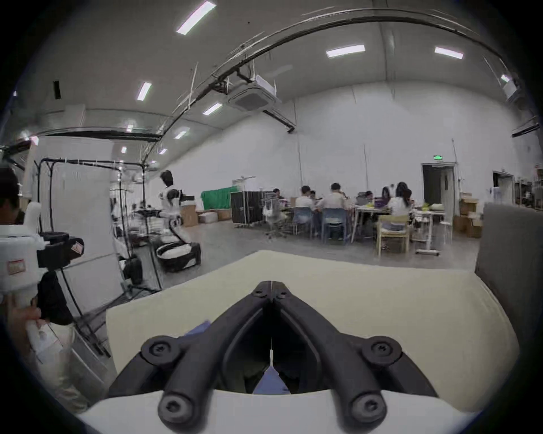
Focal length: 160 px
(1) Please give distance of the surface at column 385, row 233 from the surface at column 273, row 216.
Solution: 2.54 m
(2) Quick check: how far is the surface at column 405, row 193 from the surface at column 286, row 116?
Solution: 6.17 m
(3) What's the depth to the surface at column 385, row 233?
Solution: 2.24 m
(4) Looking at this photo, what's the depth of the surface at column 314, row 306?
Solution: 0.69 m
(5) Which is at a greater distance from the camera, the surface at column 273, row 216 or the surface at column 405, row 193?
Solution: the surface at column 273, row 216
